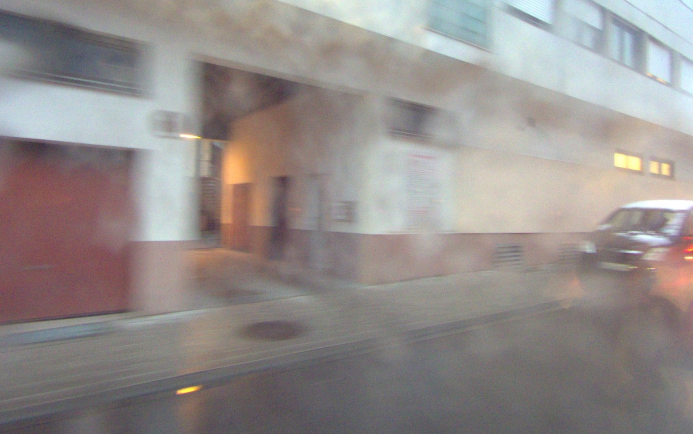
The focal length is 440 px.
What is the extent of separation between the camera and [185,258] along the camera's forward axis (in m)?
6.08

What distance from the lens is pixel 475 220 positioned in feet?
32.9

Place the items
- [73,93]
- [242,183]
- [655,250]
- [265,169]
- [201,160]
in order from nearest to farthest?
[73,93] < [655,250] < [265,169] < [242,183] < [201,160]

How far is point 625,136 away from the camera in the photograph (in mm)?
14815

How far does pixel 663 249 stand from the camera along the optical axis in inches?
325

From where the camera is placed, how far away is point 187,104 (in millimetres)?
6012

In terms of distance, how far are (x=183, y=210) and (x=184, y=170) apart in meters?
0.53

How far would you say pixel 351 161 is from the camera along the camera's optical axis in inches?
338

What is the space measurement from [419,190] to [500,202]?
2641mm

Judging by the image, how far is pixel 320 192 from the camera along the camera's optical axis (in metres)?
9.86

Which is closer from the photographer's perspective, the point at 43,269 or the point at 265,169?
the point at 43,269

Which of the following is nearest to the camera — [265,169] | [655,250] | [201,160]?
[655,250]

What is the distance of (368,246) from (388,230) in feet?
1.82

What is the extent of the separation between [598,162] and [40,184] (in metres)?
14.1

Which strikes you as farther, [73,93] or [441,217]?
[441,217]

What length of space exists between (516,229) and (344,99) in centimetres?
543

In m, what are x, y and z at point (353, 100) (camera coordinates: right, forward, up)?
(0.13, 8.52, 2.19)

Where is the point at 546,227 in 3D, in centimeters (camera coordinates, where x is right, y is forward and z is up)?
(523, 1187, -26)

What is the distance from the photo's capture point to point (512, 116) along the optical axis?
10.9 m

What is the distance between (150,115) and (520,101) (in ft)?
29.1

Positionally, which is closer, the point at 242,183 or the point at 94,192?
the point at 94,192

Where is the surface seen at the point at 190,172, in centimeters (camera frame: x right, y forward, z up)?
(-220, 607, 60)

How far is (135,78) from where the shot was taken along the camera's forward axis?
559 cm
